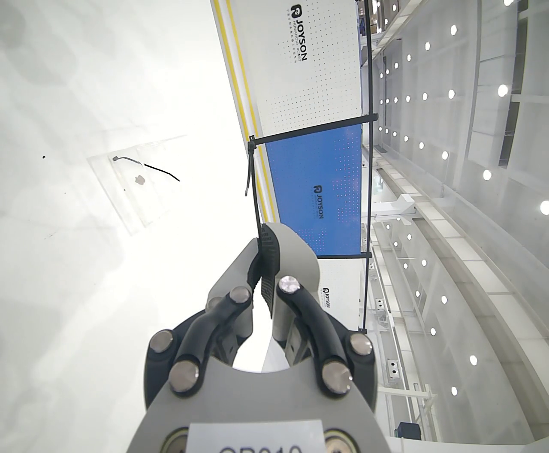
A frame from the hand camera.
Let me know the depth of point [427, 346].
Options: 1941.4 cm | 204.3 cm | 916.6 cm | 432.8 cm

432.8 cm

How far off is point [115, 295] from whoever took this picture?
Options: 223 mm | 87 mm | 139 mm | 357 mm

223 mm

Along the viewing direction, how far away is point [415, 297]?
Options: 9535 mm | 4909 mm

4909 mm

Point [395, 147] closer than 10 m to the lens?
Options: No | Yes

Yes

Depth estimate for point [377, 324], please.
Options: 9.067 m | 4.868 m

4.868 m

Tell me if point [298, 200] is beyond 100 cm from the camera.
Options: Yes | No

Yes

